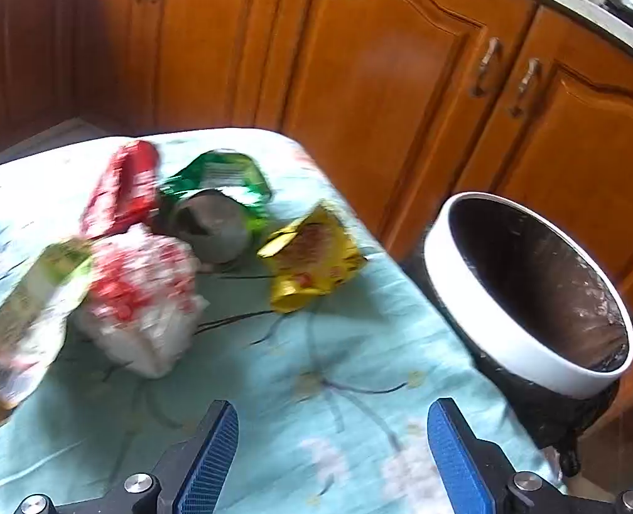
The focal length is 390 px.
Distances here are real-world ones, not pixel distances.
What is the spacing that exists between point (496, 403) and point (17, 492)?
249mm

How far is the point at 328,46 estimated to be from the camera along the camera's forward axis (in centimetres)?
66.8

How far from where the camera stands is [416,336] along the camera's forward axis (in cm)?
22.3

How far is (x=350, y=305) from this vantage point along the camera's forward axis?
23.0 centimetres

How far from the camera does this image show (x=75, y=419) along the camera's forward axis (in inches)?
5.60

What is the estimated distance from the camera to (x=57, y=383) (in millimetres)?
153

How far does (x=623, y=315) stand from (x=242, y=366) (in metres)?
0.29

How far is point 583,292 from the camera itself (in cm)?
29.3

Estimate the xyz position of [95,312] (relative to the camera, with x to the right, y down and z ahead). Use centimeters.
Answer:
(-9.4, 2.1, 14.9)

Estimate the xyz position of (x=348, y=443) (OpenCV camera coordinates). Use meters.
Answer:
(0.014, 0.083, 0.164)

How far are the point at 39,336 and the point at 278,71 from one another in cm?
74.3

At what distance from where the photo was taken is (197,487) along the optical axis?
0.07m

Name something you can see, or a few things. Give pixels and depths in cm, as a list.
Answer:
- bin (528, 361): 20.8 cm

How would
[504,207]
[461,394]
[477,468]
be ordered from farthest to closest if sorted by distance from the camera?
[504,207] > [461,394] > [477,468]

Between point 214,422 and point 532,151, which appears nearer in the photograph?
point 214,422

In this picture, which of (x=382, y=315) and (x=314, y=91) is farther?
(x=314, y=91)

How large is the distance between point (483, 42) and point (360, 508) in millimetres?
634

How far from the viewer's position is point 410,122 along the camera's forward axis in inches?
25.98
